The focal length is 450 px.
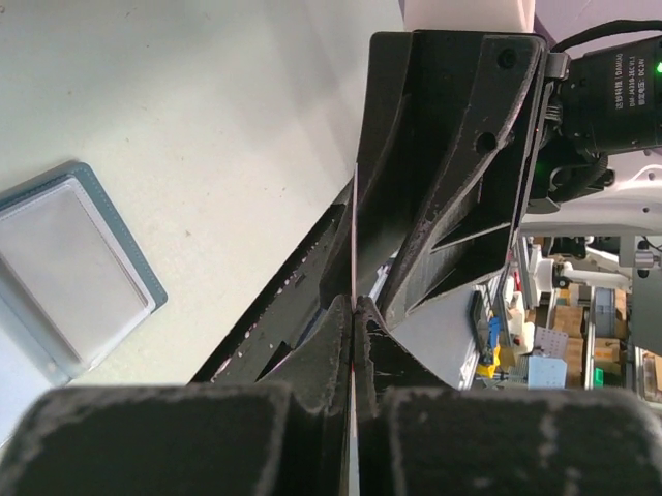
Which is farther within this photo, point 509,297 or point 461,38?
point 509,297

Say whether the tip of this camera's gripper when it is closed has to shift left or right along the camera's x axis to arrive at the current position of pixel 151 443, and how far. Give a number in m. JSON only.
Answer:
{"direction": "left", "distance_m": 0.020}

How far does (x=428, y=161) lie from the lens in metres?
0.200

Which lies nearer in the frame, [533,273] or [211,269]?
[211,269]

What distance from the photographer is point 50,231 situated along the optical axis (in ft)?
0.809

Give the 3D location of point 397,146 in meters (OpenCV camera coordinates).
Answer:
(0.029, -0.044, 0.189)

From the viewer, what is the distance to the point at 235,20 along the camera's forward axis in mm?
373

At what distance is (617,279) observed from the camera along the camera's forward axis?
51.68 inches

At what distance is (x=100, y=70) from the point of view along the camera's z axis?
28.1cm

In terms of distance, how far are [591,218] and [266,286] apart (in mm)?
322

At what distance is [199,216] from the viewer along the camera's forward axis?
1.127 ft

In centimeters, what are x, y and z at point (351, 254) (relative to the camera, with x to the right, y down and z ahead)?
(0.8, 0.3, 17.4)

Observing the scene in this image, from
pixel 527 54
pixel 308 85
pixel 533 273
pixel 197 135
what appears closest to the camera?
pixel 527 54

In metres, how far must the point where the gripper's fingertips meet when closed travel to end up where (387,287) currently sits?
0.017

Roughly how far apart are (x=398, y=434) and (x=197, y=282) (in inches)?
12.83

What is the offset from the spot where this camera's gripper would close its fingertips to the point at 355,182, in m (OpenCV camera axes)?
(0.003, -0.046, 0.036)

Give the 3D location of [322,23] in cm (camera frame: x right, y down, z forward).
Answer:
(-0.9, -24.2, 47.9)

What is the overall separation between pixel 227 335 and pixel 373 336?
28.6cm

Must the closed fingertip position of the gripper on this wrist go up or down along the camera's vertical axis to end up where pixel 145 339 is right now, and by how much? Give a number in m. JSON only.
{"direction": "down", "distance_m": 0.044}

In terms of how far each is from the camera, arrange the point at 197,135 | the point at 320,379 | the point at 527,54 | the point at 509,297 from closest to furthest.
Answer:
the point at 320,379 < the point at 527,54 < the point at 197,135 < the point at 509,297

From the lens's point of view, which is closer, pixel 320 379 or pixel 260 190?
pixel 320 379

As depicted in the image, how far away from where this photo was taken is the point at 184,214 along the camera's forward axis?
333 mm

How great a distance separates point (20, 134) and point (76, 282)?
3.29 inches

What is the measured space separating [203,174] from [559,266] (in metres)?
1.416

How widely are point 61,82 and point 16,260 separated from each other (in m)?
0.105

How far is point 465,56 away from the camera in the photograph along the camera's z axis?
0.182 metres

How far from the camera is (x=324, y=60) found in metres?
0.481
